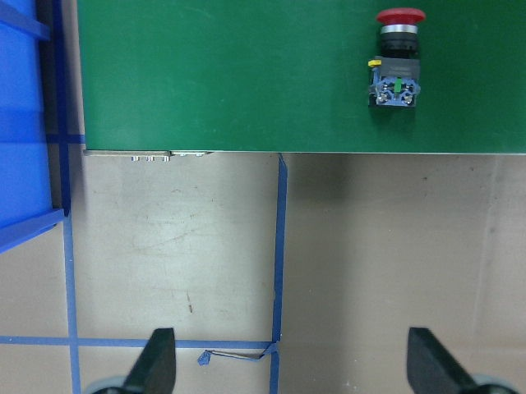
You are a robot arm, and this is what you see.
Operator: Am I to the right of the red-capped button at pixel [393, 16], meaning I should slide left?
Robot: no
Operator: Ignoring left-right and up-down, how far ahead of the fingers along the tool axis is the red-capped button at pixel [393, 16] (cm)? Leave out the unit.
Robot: 18.2
